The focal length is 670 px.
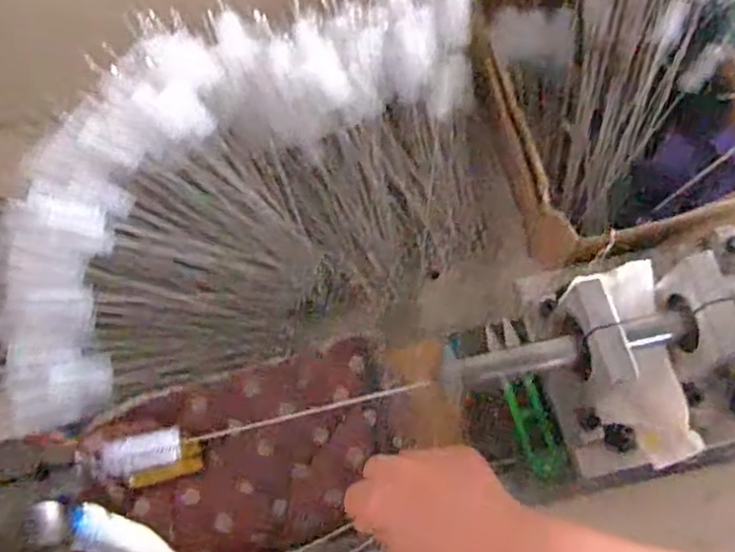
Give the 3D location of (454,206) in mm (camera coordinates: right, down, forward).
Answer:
(73, -58, 563)

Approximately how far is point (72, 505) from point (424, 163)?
346mm

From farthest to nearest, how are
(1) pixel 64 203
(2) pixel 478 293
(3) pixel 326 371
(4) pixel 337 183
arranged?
(2) pixel 478 293
(4) pixel 337 183
(3) pixel 326 371
(1) pixel 64 203

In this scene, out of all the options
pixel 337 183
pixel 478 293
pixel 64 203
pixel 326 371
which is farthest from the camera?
pixel 478 293

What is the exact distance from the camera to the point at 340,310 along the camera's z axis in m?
0.551

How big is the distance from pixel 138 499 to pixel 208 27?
330mm

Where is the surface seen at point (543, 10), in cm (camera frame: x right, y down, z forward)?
(15.6, -23.6, 60.0)

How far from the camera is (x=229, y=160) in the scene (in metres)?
0.494

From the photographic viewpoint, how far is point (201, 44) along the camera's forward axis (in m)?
0.465

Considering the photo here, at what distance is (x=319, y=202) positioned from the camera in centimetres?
53.3

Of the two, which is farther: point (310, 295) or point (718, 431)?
point (310, 295)

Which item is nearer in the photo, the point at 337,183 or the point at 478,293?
the point at 337,183

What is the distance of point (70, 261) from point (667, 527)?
18.74 inches

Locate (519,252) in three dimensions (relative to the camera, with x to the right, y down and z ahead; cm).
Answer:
(13.3, -2.0, 58.6)

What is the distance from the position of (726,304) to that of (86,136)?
0.408m

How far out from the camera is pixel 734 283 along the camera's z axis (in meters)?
0.397

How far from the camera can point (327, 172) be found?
1.734ft

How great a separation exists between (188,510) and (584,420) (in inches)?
10.83

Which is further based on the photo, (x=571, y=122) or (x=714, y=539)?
(x=571, y=122)

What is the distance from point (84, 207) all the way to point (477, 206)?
0.309 m

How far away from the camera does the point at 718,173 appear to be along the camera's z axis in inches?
20.50

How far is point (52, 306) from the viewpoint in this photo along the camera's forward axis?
0.468m

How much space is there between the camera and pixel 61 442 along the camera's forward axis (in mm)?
444
